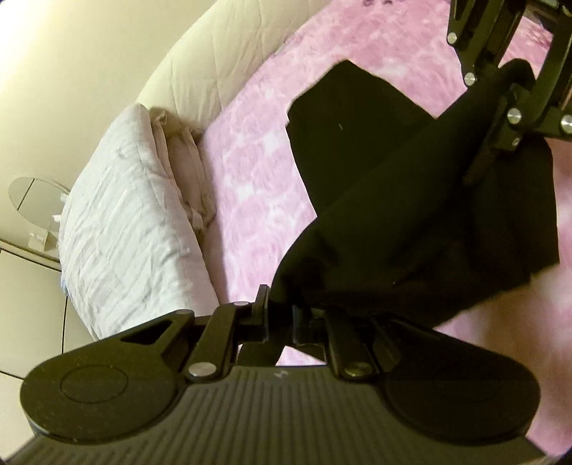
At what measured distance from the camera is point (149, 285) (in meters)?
0.51

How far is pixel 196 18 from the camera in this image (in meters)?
0.61

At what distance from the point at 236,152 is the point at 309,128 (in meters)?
0.27

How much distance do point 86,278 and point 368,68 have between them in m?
0.86

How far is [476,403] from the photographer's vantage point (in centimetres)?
4.2

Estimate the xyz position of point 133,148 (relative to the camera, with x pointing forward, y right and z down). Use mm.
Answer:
(555, -372, -221)

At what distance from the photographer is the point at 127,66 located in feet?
2.24

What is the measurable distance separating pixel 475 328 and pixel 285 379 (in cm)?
27.6

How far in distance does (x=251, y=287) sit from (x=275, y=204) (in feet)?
0.54

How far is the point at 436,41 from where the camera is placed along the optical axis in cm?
33.4

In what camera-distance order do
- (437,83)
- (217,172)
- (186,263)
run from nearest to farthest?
(437,83)
(186,263)
(217,172)

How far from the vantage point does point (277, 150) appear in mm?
551

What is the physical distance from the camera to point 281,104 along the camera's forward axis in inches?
23.26

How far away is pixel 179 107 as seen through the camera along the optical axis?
767 millimetres

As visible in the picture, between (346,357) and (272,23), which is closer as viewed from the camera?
(346,357)

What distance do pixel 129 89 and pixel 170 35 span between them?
0.26 meters

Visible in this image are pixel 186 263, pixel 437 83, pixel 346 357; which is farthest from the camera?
pixel 186 263

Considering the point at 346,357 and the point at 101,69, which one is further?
the point at 101,69

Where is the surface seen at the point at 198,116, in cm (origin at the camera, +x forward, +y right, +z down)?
(81.0, -29.3, -41.4)

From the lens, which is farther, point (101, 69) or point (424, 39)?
point (101, 69)

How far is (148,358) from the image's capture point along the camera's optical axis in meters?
0.06

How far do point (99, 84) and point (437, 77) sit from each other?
105.6cm

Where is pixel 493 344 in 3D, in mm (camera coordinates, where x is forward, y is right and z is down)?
(207, 227, 116)
